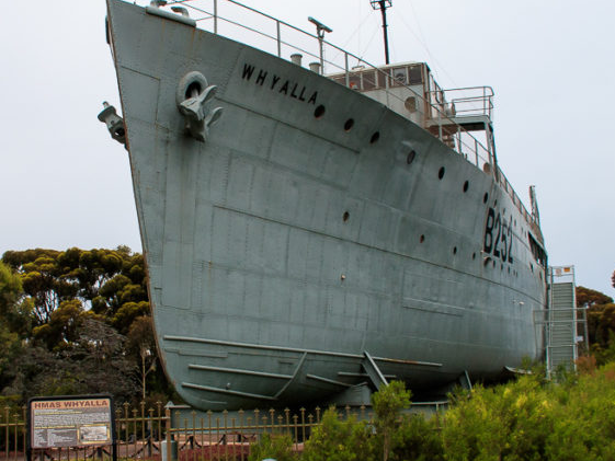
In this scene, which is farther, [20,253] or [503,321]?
[20,253]

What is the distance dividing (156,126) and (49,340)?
1123 inches

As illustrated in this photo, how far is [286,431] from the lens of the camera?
8675 millimetres

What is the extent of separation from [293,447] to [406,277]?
7.43 m

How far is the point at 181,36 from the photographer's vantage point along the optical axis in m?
11.5

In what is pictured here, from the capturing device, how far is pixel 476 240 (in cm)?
1889

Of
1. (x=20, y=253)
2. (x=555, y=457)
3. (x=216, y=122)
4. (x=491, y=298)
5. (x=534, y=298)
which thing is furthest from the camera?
(x=20, y=253)

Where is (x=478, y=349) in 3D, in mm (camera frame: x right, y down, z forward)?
(4384, 3087, 19738)

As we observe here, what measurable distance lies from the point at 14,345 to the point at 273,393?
1838 cm

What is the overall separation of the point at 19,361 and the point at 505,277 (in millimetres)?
16690

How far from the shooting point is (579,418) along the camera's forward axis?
24.8 ft

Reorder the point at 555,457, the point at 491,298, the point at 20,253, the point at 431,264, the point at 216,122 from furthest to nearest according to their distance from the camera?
the point at 20,253 > the point at 491,298 > the point at 431,264 > the point at 216,122 > the point at 555,457

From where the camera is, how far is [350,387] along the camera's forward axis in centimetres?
1434

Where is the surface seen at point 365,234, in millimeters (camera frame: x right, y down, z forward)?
(1082, 83, 14296)

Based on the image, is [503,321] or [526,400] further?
[503,321]

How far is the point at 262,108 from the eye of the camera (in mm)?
12367

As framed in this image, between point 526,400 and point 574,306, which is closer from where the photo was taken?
point 526,400

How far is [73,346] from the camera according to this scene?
98.2 feet

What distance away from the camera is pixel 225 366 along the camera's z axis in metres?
11.8

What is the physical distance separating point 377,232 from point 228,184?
377 centimetres

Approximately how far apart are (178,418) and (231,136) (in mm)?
4726

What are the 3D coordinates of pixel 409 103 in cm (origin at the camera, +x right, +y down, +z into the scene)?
(236, -298, 1785)

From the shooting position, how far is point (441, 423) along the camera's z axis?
865 cm
